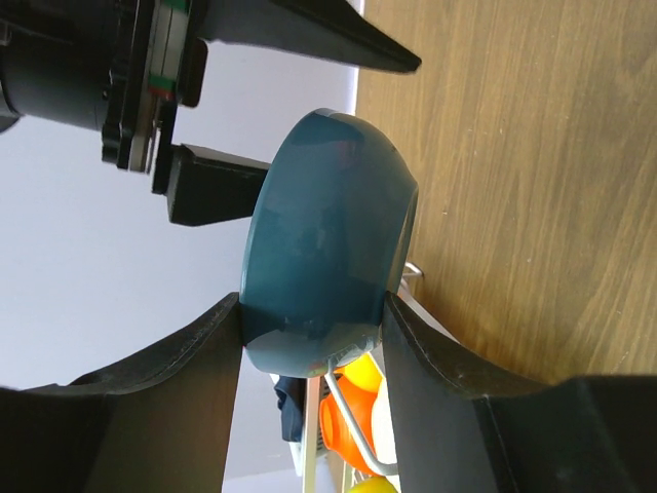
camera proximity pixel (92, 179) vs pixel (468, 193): pixel (468, 193)
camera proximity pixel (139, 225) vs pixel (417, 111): pixel (417, 111)
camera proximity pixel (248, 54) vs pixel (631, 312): pixel (631, 312)
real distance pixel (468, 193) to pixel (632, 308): 160 mm
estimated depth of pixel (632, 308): 203 mm
